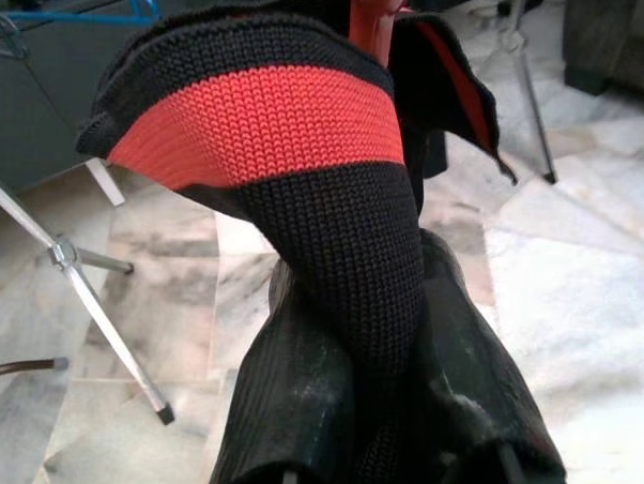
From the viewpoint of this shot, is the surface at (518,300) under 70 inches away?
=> Yep
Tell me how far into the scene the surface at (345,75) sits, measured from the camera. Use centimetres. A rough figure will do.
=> Approx. 6 centimetres
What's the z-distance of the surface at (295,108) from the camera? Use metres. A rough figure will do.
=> Approx. 0.06 metres
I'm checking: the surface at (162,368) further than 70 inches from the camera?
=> Nope
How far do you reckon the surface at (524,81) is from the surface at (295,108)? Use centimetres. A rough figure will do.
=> Approx. 116 centimetres
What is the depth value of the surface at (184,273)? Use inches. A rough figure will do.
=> Approx. 44 inches
